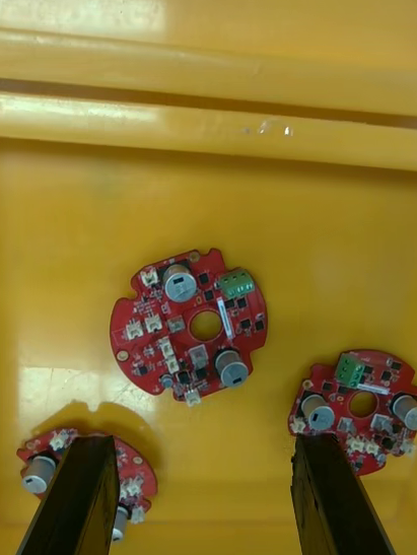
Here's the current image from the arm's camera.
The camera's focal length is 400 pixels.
| the spot at pixel (x=158, y=531) vs the spot at pixel (x=247, y=194) closest | The spot at pixel (x=247, y=194). |
| direct distance the spot at pixel (x=407, y=23)–the spot at pixel (x=389, y=495) | 31.4 centimetres. |
| more remote of the spot at pixel (x=407, y=23) and the spot at pixel (x=26, y=115) | The spot at pixel (x=407, y=23). |
| farther from lens, the spot at pixel (x=401, y=447) or the spot at pixel (x=64, y=101) | The spot at pixel (x=401, y=447). |
| the spot at pixel (x=389, y=495) depth estimate | 30.5 centimetres. |
